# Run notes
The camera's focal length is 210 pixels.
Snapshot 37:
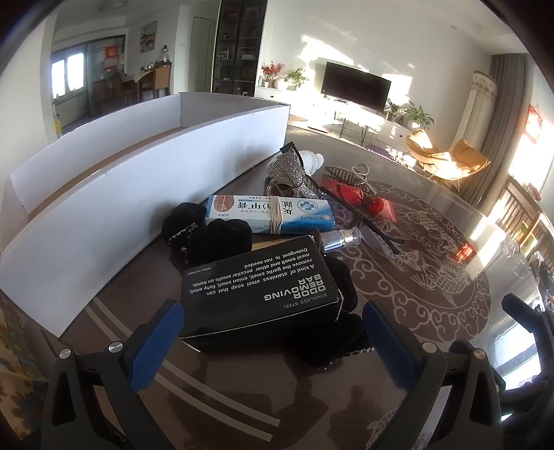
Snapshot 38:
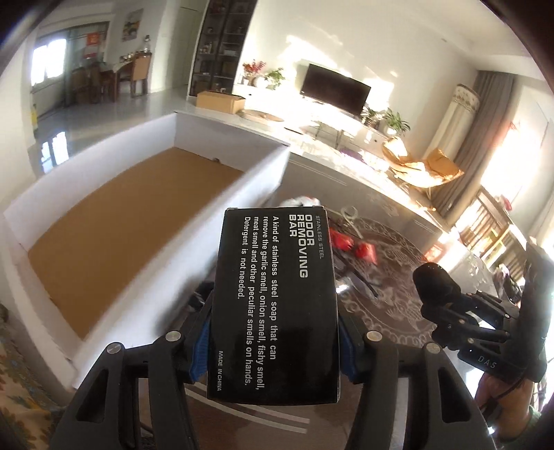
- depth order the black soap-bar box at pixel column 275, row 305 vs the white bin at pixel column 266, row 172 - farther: the white bin
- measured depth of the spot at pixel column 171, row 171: 41.5 centimeters
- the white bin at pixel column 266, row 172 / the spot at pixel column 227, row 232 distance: 22.7 centimeters
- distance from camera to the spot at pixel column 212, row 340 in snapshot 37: 12.1 centimeters
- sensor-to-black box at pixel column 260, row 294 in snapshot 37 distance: 12.6 centimeters
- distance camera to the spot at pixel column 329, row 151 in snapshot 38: 234.8 centimeters
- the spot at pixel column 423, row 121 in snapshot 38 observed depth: 209.0 centimeters
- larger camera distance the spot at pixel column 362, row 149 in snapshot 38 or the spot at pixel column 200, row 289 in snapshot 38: the spot at pixel column 362, row 149 in snapshot 38
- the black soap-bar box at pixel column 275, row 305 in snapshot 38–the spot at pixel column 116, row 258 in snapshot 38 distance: 28.1 centimeters
